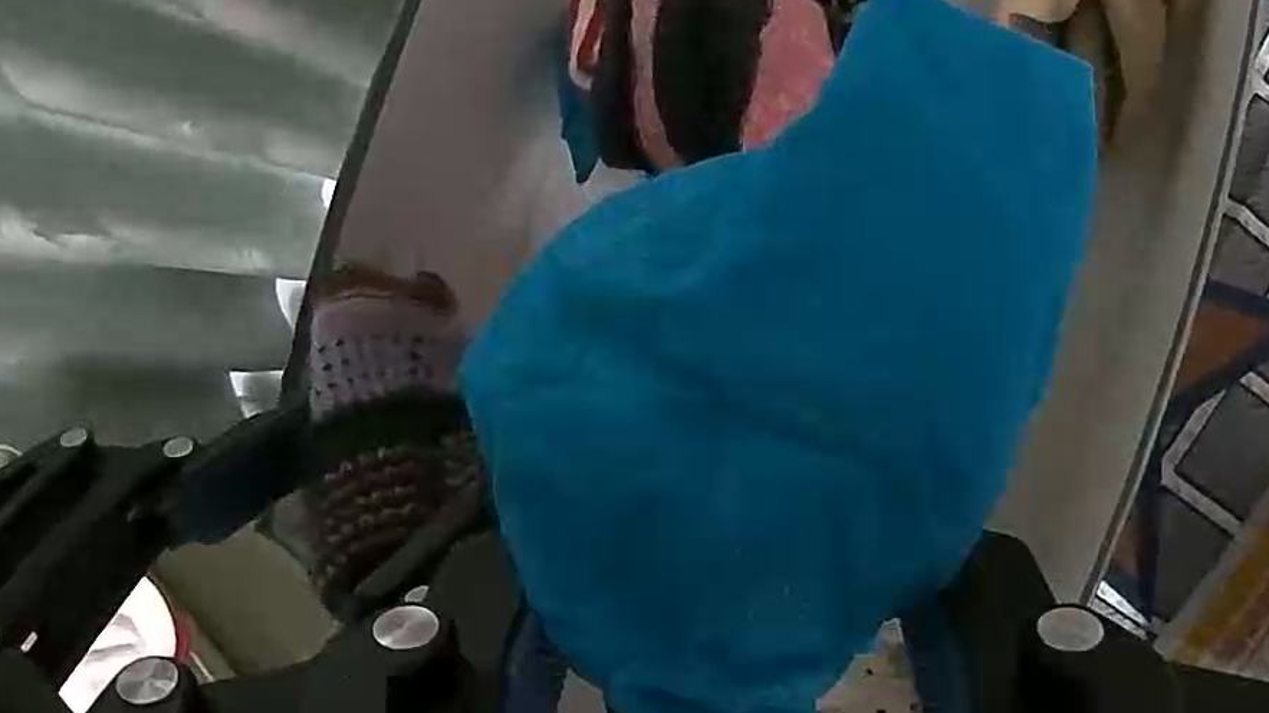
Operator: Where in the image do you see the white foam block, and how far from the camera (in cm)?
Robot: No white foam block visible
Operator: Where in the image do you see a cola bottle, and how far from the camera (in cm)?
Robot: Not in the image
